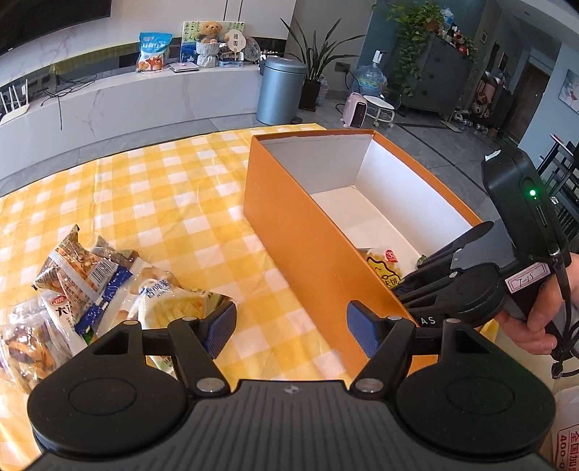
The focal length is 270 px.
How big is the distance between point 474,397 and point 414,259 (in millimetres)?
353

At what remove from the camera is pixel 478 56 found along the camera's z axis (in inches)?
95.75

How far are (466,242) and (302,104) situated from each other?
1829 mm

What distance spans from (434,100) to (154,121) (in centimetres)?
267.9

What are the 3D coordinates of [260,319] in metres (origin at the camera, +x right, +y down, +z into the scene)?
(-0.031, 0.077, 0.266)

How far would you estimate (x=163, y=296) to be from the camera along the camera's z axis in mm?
198

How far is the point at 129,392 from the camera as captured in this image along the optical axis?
0.164ft

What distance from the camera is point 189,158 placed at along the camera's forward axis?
42.7 cm

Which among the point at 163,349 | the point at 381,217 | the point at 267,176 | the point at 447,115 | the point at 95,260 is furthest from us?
the point at 447,115

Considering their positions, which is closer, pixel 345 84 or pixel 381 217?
pixel 381 217

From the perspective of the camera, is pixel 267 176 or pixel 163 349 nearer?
pixel 163 349

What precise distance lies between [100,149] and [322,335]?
1.416m

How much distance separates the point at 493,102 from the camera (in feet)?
10.332

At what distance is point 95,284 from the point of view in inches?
7.79

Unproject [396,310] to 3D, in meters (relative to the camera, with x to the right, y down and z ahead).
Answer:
(0.071, 0.045, 0.168)

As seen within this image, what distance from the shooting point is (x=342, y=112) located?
1742 mm

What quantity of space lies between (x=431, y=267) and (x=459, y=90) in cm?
346.3

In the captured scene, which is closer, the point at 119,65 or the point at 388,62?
the point at 119,65

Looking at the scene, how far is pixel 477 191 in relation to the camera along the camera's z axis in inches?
62.05

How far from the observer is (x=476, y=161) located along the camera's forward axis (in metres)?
2.037

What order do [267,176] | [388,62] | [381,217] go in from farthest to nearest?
[388,62] → [381,217] → [267,176]

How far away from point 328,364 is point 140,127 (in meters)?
1.488

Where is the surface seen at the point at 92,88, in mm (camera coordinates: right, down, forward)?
(-1014, -794, 927)
